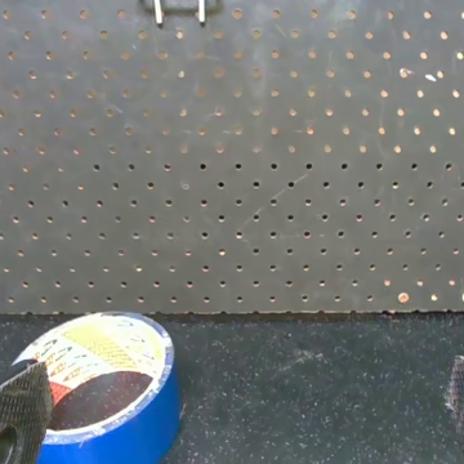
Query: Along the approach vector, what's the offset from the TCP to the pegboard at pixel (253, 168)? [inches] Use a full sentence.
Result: In the pointing direction, the distance still to close between the jaws and the pegboard at pixel (253, 168) is 8.6 inches.
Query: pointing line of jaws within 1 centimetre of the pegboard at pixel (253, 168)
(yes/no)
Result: no
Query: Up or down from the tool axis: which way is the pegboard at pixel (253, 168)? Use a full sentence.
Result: In the gripper's frame, pointing straight at the pegboard at pixel (253, 168) requires the gripper to move down.
